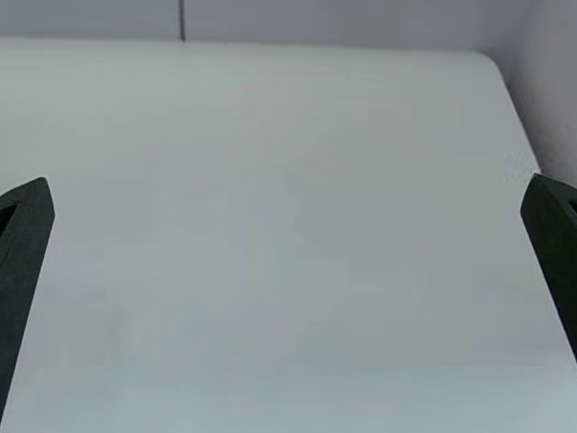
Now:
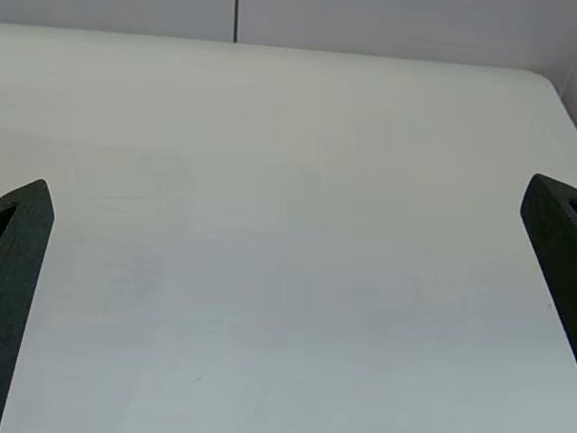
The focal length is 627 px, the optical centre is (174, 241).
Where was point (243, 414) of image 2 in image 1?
out of view
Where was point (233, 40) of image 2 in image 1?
[181, 38]
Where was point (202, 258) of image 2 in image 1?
[164, 298]
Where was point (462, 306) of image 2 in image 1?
[411, 326]
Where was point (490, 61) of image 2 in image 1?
[436, 45]
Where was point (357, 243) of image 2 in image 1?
[311, 267]
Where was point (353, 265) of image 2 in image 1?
[308, 292]
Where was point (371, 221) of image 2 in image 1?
[324, 241]
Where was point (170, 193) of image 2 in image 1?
[128, 228]
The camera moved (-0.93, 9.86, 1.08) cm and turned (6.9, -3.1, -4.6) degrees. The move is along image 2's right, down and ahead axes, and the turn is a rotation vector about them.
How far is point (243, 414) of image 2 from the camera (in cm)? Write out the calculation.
Same point in image 1: out of view, so can't triangulate
Depth ≈ 40.7 cm
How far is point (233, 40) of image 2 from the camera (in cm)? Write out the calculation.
Same point in image 1: (181, 38)
Lens distortion: small
Corrected for the turn = (181, 38) rotated by (-6.9, 3.1, 4.6) degrees = (227, 121)
Disparity in y = 121 - 40 = 81 px
Pixels from centre = 121 - 241 = -120 px
Depth = (focal length × move down - pixels from centre × move ahead) / disparity = (627 × 9.86 - (-120) × 1.08) / 81 = (6182.22 - (-129.6)) / 81 = 6311.82 / 81 = 77.9 cm
